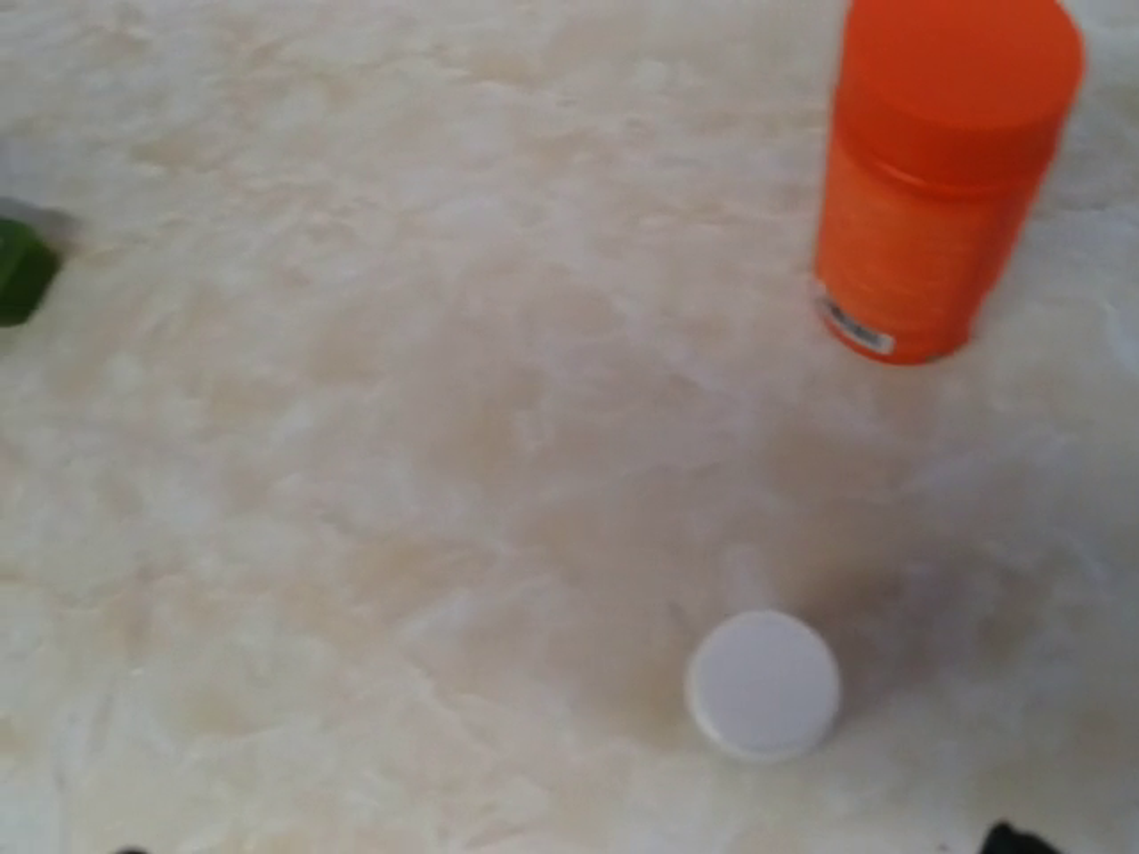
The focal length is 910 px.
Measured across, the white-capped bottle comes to 3.2 cm.
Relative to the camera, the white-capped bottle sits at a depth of 17.7 cm.
